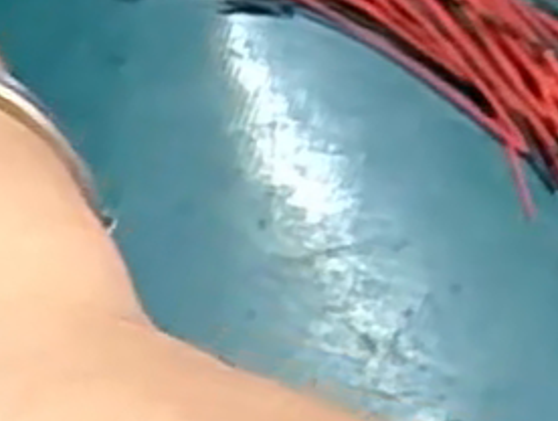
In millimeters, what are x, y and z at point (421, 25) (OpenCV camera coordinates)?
(32, -41, 315)

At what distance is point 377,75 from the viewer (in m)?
0.31

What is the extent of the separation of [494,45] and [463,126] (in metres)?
0.02

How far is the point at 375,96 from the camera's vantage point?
31.0 cm

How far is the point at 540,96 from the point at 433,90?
0.078ft

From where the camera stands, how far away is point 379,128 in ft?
1.00

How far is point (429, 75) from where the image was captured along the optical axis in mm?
310

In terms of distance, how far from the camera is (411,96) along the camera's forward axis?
0.31 meters

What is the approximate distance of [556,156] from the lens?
0.29 metres

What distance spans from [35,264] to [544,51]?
172mm

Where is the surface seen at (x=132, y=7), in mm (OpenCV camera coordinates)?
(-34, -47, 329)

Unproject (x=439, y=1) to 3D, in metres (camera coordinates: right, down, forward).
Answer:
(0.036, -0.047, 0.315)

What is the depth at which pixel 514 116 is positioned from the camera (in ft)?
0.98

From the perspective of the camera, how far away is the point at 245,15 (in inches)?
12.84

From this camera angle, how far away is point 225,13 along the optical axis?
32.7 cm
